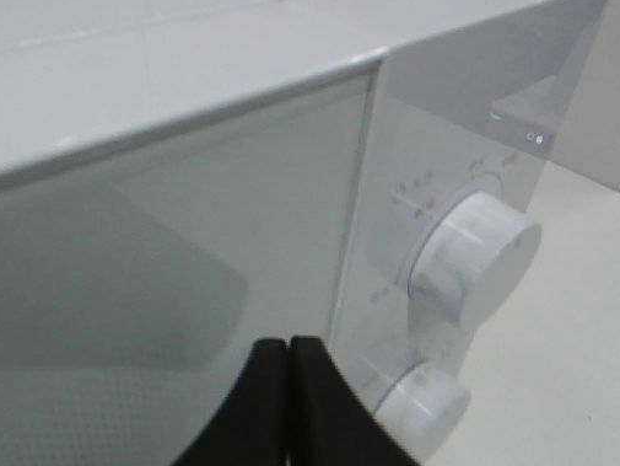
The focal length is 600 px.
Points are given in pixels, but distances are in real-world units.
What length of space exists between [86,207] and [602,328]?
1.411 ft

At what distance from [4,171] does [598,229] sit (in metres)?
0.544

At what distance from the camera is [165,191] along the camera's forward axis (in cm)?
9.5

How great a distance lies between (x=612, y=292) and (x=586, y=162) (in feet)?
0.621

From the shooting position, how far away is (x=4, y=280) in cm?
8.2

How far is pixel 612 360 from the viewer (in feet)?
1.364

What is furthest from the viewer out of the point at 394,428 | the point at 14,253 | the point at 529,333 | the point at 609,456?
the point at 529,333

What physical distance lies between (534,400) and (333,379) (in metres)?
0.325

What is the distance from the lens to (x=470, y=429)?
362 mm

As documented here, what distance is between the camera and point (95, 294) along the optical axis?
9.5 cm

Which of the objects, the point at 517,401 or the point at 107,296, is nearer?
the point at 107,296

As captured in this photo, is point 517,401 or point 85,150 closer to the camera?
point 85,150

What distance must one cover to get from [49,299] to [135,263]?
0.014 m

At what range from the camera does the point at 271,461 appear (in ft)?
0.252

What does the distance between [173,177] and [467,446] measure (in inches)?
12.18

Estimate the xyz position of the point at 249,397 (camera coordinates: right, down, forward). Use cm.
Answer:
(-0.9, 2.5, 9.2)

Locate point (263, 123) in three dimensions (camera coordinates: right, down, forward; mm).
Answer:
(-8, -19, 104)

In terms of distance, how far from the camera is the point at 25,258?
0.271 ft

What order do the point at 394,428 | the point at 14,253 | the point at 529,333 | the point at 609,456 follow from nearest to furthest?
the point at 14,253
the point at 394,428
the point at 609,456
the point at 529,333

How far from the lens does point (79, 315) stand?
9.4 centimetres

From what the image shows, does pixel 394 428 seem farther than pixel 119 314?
Yes

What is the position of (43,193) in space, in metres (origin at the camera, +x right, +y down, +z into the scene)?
(-0.036, -0.005, 0.080)

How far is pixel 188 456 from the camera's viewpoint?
77 millimetres
